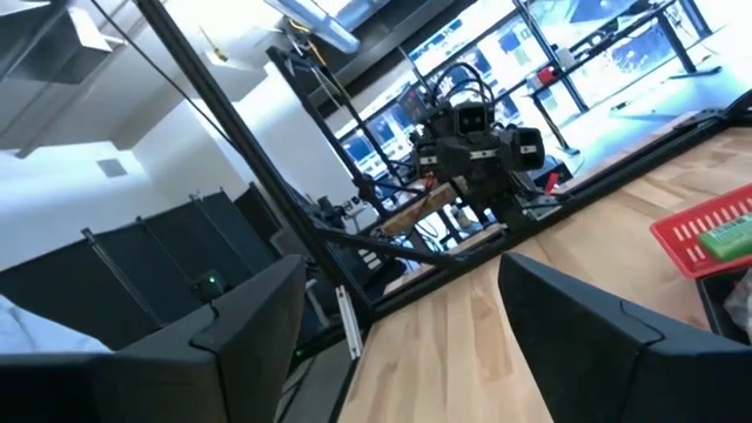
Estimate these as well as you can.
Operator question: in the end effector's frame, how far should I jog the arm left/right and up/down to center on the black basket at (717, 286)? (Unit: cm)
right 25.6, then down 10.4

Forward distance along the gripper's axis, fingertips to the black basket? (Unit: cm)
16.1

